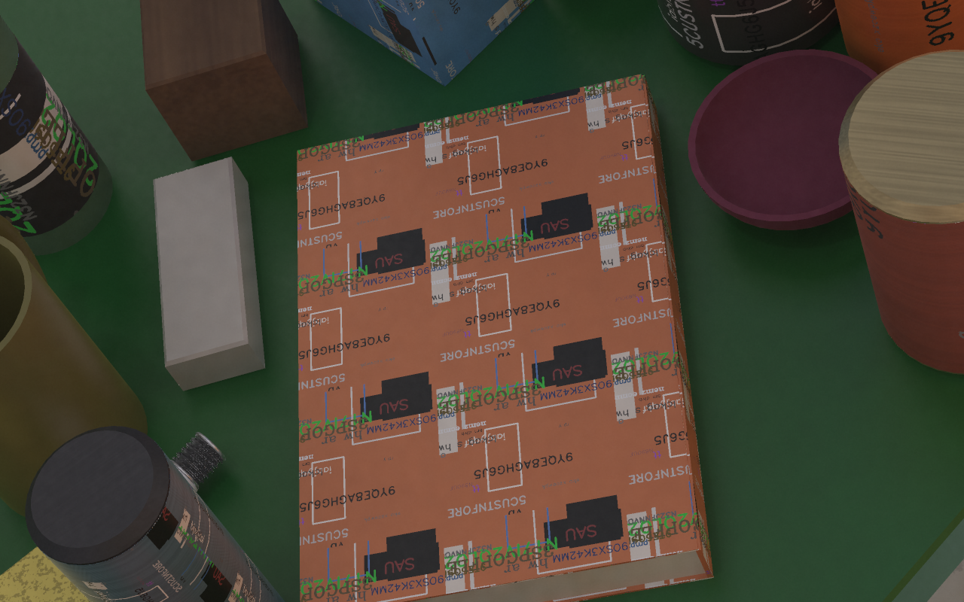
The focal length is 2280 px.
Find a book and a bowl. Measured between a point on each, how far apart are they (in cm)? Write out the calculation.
Book: at (495, 360), depth ~ 89.3 cm
Bowl: at (778, 138), depth ~ 93.8 cm
Gap in the image plane ~ 14.7 cm
Depth gap = 93.8 - 89.3 = 4.5 cm
Distance = sqrt(gap in the image plane**2 + depth gap**2) = sqrt(14.7**2 + 4.5**2) = 15.4 cm
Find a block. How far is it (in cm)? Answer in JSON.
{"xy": [222, 71], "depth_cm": 98.0}
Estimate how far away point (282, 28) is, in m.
1.019
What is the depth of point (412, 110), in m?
1.007
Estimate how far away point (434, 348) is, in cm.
90.4
